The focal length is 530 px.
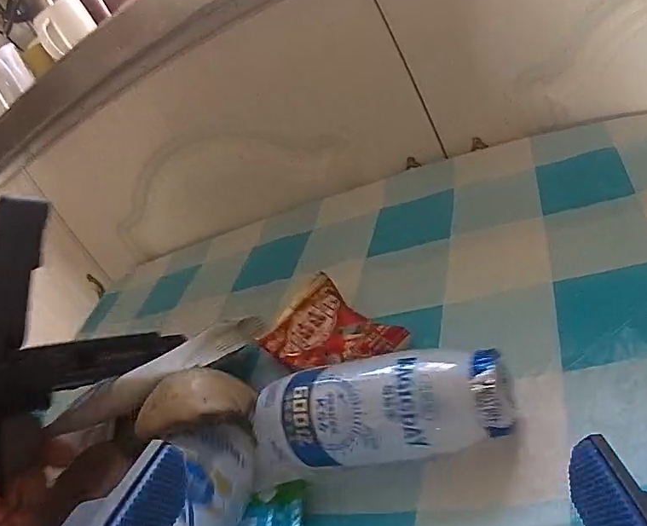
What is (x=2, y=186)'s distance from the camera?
20.65 inches

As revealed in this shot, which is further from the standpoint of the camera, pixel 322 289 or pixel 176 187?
pixel 176 187

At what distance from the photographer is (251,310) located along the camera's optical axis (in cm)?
34.4

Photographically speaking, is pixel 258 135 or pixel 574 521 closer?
pixel 574 521

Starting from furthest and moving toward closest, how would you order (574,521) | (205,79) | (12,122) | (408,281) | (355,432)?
(12,122), (205,79), (408,281), (355,432), (574,521)

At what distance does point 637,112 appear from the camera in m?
0.314

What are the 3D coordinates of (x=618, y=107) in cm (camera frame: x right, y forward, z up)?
(20.4, 31.8, 11.4)

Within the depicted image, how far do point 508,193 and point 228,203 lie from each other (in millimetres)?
253

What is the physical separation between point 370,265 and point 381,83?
13.7cm

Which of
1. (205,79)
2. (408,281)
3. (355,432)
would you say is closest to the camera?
(355,432)

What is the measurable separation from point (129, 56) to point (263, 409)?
30.4cm

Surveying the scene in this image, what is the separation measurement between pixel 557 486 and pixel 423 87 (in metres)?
0.283

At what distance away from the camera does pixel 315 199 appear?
440 mm

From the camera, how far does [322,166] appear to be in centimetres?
41.7

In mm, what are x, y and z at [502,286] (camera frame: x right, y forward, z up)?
(88, 248, -11)

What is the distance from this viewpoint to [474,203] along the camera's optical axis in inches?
12.45

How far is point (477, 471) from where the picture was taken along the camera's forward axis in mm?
175

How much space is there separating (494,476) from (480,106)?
0.266m

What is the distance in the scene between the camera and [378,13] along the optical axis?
1.070 feet

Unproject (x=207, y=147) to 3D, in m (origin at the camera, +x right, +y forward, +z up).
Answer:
(-0.099, 0.431, 0.098)

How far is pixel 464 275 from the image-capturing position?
0.879 ft

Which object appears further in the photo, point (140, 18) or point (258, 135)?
point (258, 135)

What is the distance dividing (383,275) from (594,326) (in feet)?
0.431
